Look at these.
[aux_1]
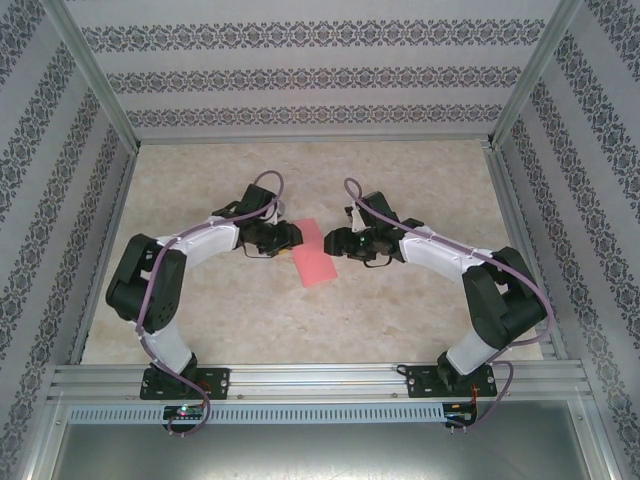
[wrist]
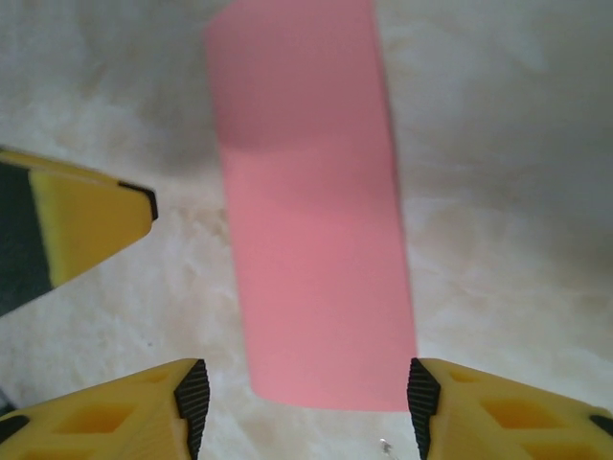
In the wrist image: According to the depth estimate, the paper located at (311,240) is 18.0 cm from the camera.
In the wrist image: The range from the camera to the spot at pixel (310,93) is 17.4 cm.
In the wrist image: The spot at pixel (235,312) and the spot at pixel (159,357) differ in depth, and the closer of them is the spot at pixel (235,312).
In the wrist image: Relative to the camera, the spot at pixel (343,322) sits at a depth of 17.3 cm.
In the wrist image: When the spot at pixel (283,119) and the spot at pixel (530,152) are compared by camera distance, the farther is the spot at pixel (283,119).
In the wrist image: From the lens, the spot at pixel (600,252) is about 11.7 cm away.
